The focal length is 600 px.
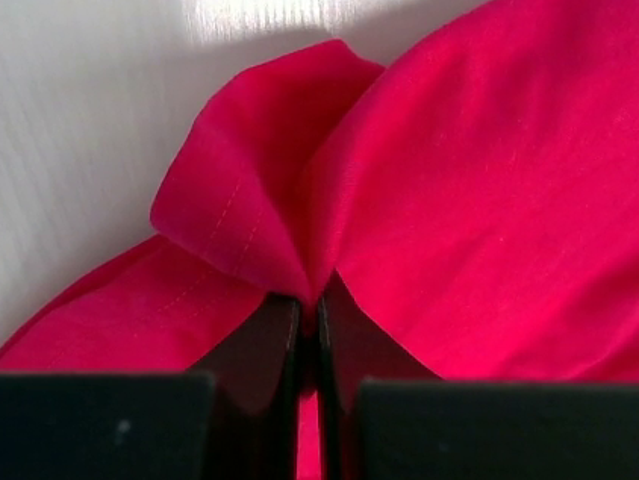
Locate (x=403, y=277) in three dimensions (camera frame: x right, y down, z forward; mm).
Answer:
(26, 12, 188)

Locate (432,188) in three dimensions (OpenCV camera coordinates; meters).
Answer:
(0.032, -0.015, 0.170)

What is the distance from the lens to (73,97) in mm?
149

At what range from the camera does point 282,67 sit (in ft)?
0.50

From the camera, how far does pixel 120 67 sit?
0.15 meters

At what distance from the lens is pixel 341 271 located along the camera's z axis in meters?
0.18

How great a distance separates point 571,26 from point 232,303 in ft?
0.40

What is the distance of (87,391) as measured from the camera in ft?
0.11

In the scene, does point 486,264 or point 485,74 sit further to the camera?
point 486,264

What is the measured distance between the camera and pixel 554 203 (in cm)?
18.8

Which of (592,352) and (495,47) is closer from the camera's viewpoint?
(495,47)

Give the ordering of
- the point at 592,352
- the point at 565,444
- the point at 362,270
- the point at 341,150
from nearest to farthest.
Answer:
the point at 565,444 < the point at 341,150 < the point at 362,270 < the point at 592,352

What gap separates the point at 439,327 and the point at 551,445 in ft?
0.57

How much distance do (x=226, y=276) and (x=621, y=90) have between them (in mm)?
125

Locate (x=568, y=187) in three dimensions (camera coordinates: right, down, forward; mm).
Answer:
(78, -17, 186)

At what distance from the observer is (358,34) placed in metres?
0.16

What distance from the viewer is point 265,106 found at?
15.2 centimetres

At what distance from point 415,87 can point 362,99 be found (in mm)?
15

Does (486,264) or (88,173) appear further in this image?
(486,264)

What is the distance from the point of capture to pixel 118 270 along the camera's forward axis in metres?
0.17

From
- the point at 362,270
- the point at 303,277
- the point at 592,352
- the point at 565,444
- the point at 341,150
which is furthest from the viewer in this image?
the point at 592,352

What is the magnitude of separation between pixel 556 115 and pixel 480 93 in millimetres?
25
